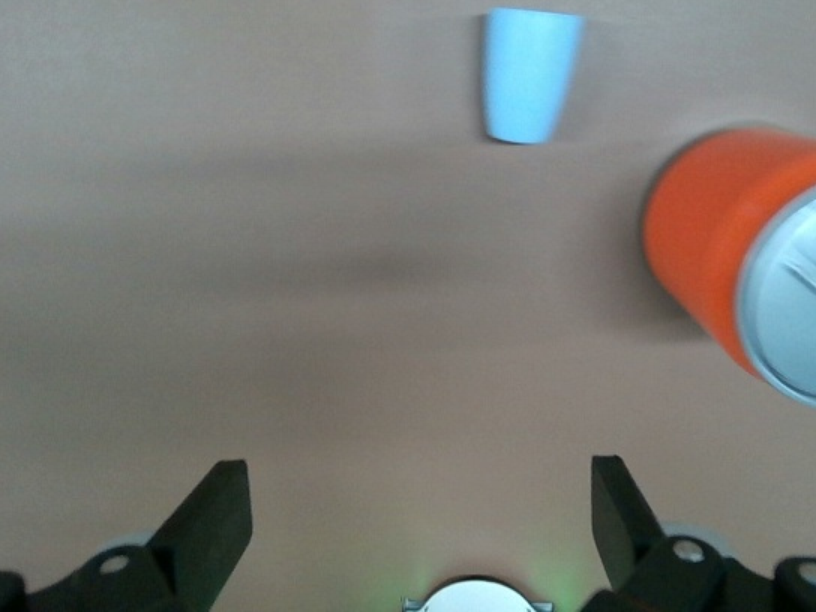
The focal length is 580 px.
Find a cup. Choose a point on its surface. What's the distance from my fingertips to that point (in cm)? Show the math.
Where the fingertips would meet: pixel (421, 465), depth ≈ 16.4 cm
Cup: pixel (531, 48), depth ≈ 46.3 cm
Ahead = object depth - fingertip depth = 46.3 - 16.4 = 29.9 cm
Right of the fingertips ≈ 6.8 cm
Down from the fingertips ≈ -22.4 cm
Distance = √(ahead² + right² + down²) = √(29.9² + 6.8² + (-22.4)²) = 38.0 cm
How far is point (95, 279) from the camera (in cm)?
60.6
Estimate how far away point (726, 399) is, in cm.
61.7
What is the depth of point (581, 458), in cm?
64.8
